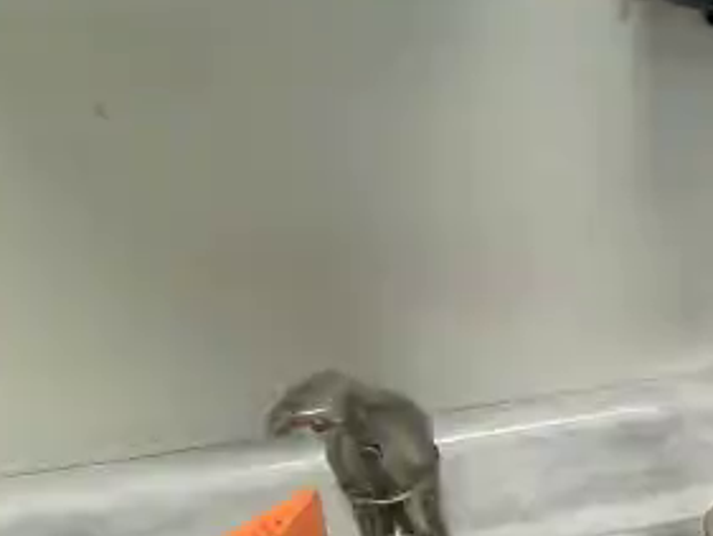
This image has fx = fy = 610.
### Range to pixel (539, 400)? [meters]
0.396 meters

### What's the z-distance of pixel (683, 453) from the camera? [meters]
0.382 meters

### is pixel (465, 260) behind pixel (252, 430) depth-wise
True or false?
false

